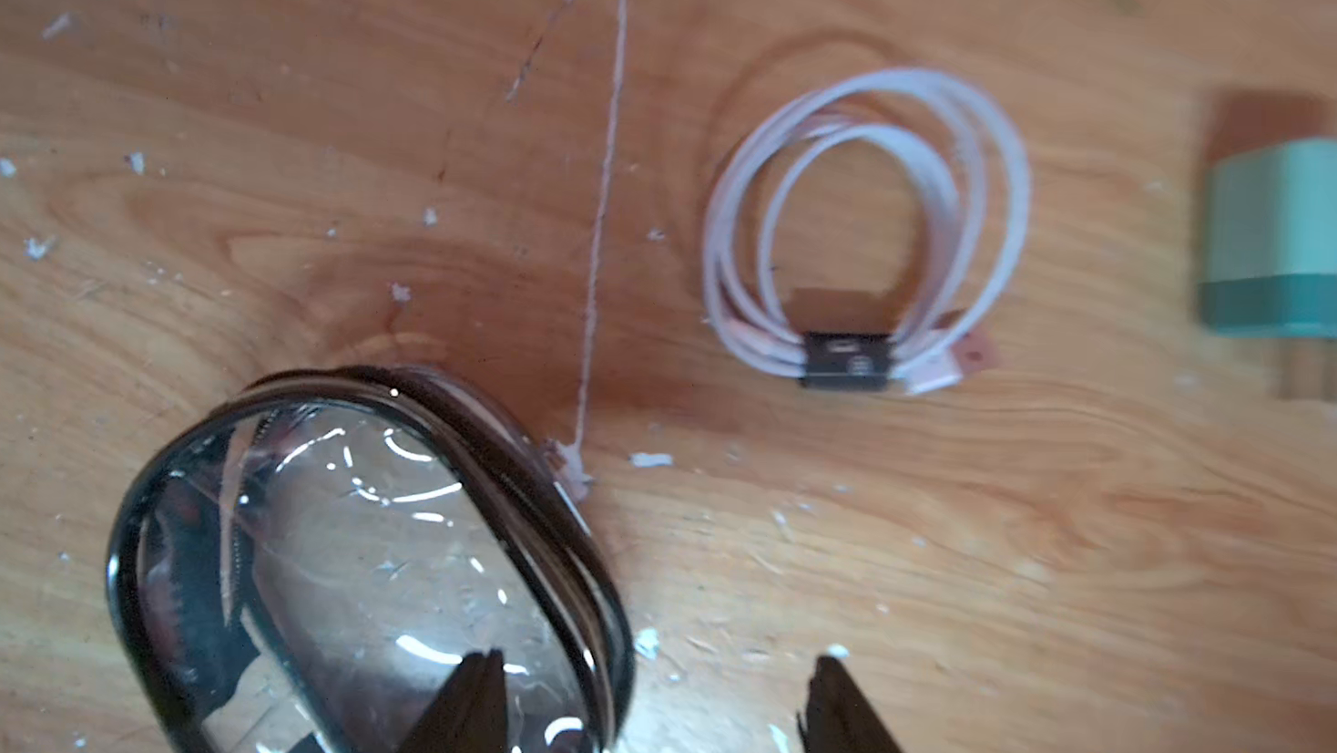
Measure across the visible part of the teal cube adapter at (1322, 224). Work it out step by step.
Actual size ≈ 4.7 cm
Edges: (1316, 338), (1327, 139)
Size in the image = √((1327 - 1316)² + (338 - 139)²) = 199 px
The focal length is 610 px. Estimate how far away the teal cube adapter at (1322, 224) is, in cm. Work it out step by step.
Distance from the camera = focal length × actual size / size in the image = 610 × 4.7 / 199 = 14.4 cm
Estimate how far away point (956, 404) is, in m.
0.163
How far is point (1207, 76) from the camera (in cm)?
17.2
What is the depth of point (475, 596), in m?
0.148
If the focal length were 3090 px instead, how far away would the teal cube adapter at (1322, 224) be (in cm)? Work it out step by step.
Distance from the camera = focal length × actual size / size in the image = 3090 × 4.7 / 199 = 73.0 cm
